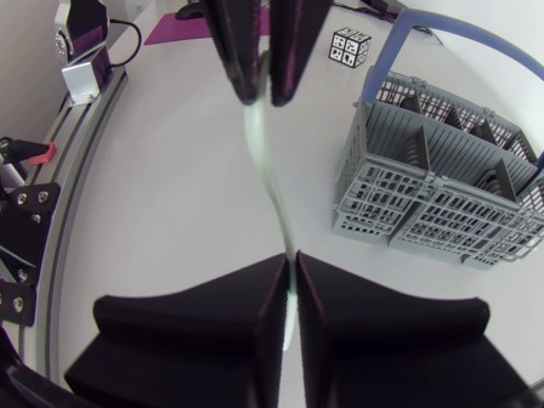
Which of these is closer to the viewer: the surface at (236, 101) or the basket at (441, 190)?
The basket at (441, 190)
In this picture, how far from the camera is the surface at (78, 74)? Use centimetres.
30.0 cm
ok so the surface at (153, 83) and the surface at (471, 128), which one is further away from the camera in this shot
The surface at (153, 83)
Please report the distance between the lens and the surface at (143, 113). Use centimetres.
37.2 cm
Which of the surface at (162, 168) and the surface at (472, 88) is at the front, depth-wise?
The surface at (162, 168)
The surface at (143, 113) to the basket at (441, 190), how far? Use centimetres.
39.7 cm
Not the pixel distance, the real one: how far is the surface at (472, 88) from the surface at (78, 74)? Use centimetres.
83.7 cm
